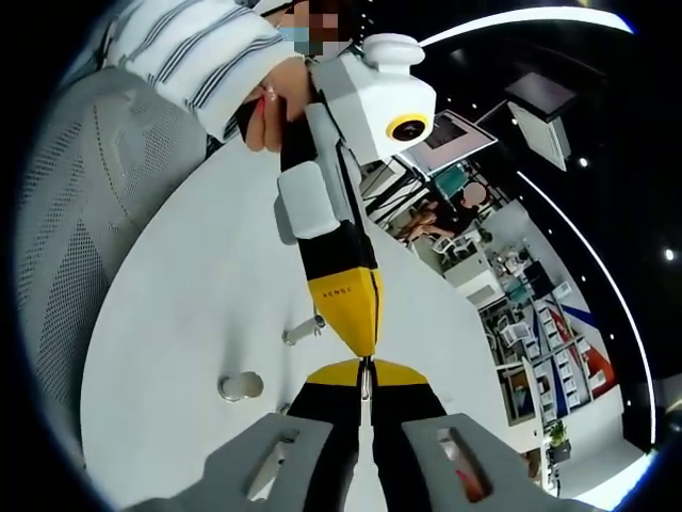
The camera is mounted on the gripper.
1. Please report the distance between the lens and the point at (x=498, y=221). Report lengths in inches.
199.7 inches.
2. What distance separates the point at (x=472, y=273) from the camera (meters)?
3.081 meters.
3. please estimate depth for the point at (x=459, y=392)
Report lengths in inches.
17.7 inches.
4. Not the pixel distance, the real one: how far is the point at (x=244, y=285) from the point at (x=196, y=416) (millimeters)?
155 millimeters.
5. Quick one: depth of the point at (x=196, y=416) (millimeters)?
120 millimeters.
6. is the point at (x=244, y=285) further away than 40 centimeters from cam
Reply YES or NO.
NO.
